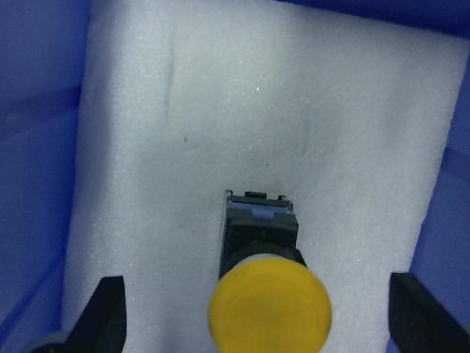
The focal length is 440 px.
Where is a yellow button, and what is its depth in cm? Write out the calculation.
Pixel: (270, 306)
Edge pixels: (209, 305), (329, 305)
Span in pixels = 329 − 209 = 120 px
True span ≈ 3.6 cm
Depth = focal length × true span ÷ span in pixels = 440 × 3.6 ÷ 120 = 13.2 cm
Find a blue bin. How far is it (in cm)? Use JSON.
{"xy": [6, 8], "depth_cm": 12.3}
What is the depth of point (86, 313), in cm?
11.6
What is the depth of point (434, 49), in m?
0.194
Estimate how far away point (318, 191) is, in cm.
20.7
